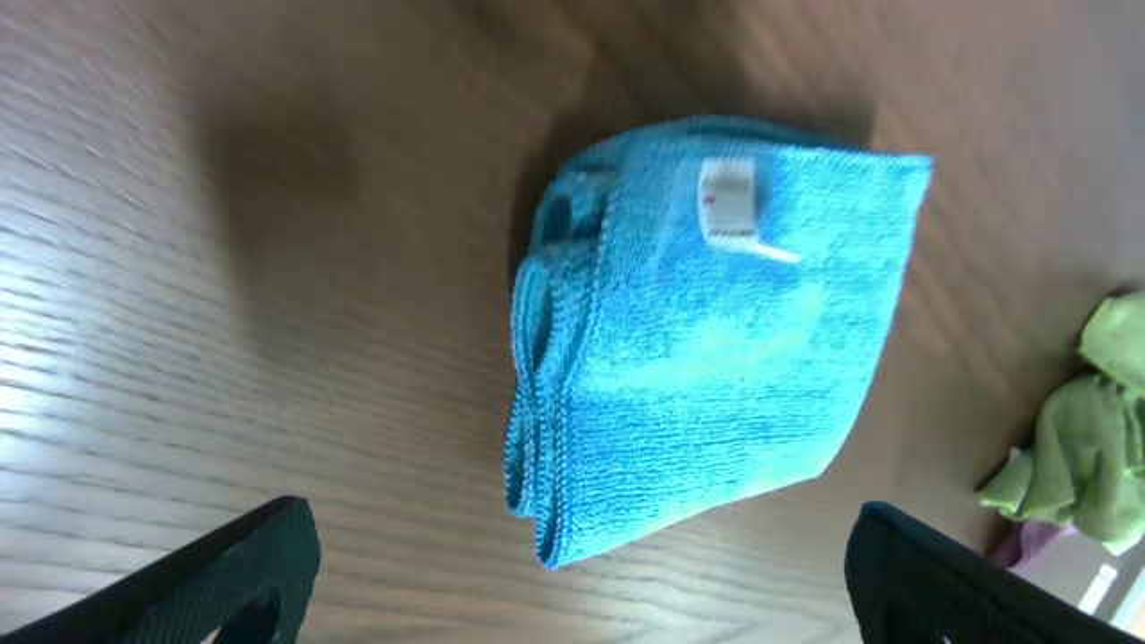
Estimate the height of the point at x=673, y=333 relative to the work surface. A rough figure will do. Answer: 0.04 m
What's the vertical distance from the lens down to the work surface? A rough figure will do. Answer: 0.16 m
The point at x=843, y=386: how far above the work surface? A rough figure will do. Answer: 0.05 m
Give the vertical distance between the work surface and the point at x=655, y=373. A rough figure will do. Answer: 0.04 m
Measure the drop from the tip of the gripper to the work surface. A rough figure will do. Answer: 0.09 m
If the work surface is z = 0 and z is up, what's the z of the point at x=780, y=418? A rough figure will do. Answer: 0.04 m
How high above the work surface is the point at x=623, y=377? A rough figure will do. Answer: 0.04 m
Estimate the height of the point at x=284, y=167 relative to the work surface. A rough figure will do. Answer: 0.00 m
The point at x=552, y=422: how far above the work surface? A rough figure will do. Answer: 0.04 m
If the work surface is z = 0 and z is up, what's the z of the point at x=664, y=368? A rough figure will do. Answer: 0.04 m
